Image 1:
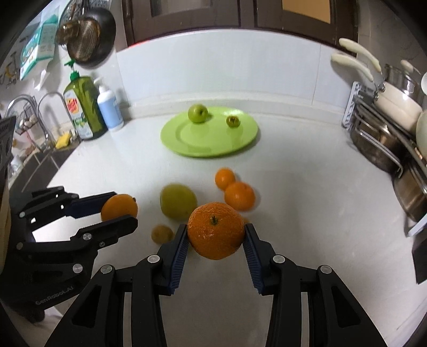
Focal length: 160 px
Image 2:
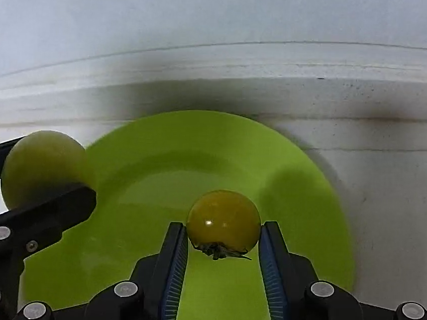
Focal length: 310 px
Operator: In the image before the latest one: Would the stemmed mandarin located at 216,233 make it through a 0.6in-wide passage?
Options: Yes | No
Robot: No
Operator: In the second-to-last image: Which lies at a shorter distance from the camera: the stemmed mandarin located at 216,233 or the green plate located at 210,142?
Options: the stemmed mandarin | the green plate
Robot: the stemmed mandarin
